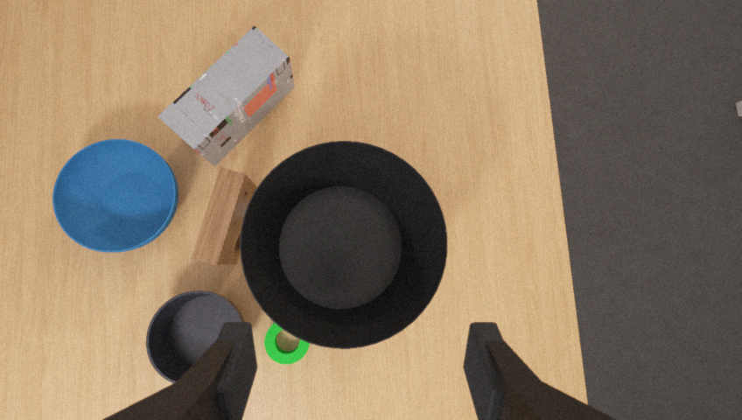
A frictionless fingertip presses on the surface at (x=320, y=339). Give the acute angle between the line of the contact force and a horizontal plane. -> 7°
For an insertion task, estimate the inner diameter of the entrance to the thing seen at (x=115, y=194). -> 13.6 cm
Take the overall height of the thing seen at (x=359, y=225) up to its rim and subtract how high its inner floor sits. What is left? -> 14.5 cm
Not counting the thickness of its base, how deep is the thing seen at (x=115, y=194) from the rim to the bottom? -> 4.5 cm
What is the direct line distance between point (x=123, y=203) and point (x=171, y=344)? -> 19.6 cm
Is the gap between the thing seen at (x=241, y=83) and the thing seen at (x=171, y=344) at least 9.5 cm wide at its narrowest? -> yes
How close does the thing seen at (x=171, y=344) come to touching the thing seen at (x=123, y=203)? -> 7.4 cm
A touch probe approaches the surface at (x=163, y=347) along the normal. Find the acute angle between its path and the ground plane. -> 10°
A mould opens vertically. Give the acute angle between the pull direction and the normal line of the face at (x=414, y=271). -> 81°
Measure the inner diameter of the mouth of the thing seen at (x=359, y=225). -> 21.4 cm
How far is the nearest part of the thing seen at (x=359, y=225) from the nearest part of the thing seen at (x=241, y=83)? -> 10.4 cm
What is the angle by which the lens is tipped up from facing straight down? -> 10°
